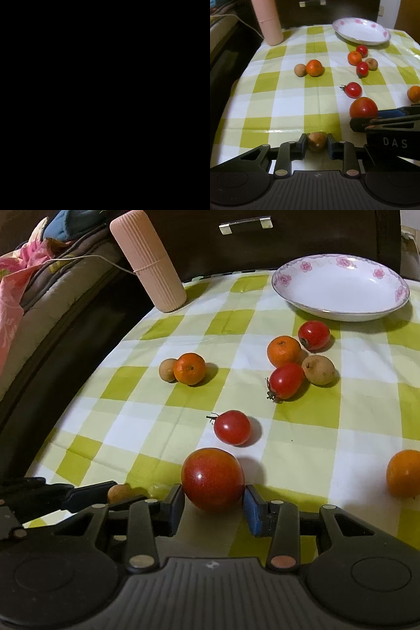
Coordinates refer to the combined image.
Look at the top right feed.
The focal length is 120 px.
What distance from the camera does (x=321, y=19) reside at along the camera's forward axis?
39.2 centimetres

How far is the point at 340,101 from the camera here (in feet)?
0.680

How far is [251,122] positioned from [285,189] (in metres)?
0.181

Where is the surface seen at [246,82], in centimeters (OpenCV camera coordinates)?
(-16.2, -5.5, 25.3)

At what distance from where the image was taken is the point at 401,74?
231 millimetres

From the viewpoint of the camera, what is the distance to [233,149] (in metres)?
0.167

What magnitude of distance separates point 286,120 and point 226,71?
26.1 cm

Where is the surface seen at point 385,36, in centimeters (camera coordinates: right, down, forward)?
(22.1, -22.3, 29.1)

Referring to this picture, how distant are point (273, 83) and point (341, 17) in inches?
15.39

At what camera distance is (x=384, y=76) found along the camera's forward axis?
0.766 feet

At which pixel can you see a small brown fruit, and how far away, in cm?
[317, 141], 14.3 cm

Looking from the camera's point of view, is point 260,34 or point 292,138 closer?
point 292,138

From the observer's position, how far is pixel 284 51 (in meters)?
0.305

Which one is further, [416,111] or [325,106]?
[325,106]

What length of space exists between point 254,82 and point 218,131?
138mm

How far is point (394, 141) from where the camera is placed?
0.215 feet

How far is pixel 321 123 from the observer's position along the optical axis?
0.189 m

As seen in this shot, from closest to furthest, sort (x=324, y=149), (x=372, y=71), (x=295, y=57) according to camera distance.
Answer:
(x=324, y=149) < (x=372, y=71) < (x=295, y=57)
